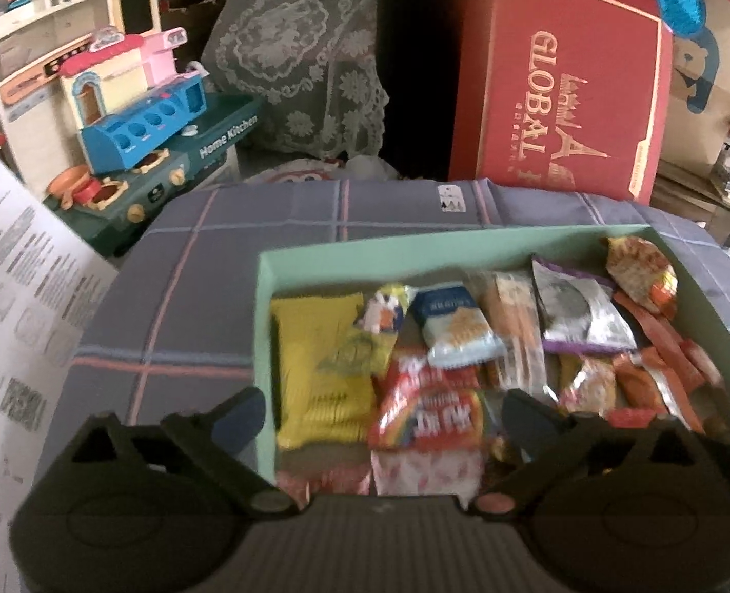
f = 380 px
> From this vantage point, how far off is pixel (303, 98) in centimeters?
79.1 centimeters
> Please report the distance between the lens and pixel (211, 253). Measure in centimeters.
35.9 centimeters
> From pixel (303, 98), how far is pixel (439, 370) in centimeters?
77.1 centimeters
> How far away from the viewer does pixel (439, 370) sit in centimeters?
23.9 centimeters
